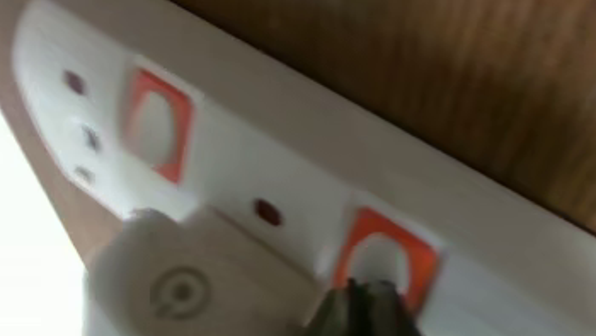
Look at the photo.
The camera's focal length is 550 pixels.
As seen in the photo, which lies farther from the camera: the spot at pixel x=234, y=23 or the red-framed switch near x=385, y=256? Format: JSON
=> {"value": "spot at pixel x=234, y=23"}
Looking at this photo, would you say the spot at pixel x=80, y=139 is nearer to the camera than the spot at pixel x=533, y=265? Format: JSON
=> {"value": false}
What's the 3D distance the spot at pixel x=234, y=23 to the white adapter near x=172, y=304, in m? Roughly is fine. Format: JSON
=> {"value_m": 0.06}
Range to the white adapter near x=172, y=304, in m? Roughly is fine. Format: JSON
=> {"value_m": 0.10}
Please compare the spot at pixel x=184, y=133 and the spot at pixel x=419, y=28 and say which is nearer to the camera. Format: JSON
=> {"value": "spot at pixel x=419, y=28"}
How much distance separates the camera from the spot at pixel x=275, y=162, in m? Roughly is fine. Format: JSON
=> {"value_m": 0.10}
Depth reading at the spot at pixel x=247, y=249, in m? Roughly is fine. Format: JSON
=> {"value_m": 0.11}
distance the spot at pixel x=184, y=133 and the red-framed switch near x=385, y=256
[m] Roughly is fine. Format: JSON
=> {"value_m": 0.05}
